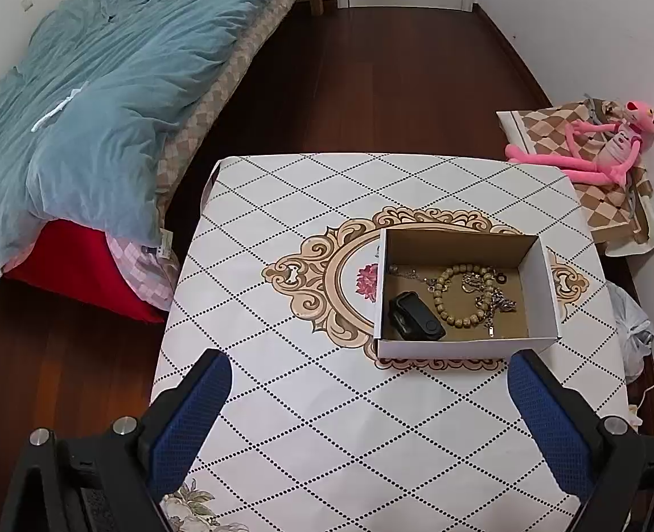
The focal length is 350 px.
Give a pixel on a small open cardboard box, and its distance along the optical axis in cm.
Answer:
(545,286), 31.4 cm

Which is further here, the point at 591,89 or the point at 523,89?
the point at 523,89

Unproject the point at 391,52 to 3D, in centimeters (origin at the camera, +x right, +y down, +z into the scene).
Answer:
(30.8, -109.5, 153.6)

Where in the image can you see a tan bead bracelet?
[456,298]

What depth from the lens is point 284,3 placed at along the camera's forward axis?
1071 millimetres

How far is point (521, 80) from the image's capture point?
134.4cm

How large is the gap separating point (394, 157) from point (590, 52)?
960 mm

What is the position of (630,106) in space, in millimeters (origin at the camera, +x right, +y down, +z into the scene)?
(730, -388, 544)

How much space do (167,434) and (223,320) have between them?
345mm

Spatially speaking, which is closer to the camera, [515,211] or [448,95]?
[515,211]

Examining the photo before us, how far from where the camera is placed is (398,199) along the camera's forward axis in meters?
0.468

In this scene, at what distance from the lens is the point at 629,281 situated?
71.1cm

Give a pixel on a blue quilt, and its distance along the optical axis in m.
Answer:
(98, 110), 0.434 m

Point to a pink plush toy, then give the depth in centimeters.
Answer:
[610,144], 64.8 centimeters

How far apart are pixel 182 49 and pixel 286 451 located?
74.7 centimetres

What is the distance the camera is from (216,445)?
0.334 meters

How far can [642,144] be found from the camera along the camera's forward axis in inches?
23.36

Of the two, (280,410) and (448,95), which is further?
(448,95)

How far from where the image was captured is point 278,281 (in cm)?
42.6

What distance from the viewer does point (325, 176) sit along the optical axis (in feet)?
1.654

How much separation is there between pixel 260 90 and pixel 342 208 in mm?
1247
